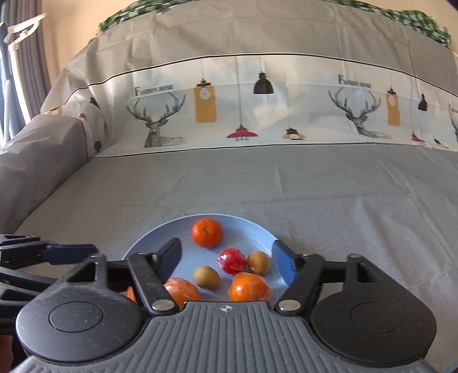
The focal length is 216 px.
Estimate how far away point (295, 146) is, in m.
0.49
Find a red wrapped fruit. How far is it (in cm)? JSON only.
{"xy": [232, 260], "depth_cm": 22.3}
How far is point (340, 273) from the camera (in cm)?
7.7
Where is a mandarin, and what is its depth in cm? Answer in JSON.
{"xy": [207, 232], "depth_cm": 25.9}
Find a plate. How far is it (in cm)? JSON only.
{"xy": [252, 226], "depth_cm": 26.7}
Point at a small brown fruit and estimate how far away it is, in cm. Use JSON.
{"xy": [206, 276], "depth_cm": 20.9}
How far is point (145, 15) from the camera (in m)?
0.48
